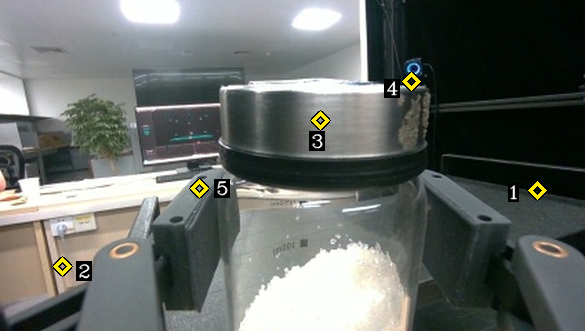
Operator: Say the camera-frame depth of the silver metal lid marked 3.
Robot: Roughly 63 mm.
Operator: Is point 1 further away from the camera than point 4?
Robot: nope
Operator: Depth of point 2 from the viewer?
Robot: About 1284 mm from the camera.
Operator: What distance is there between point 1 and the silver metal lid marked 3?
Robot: approx 376 mm
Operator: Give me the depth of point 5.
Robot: Looks like 89 mm.
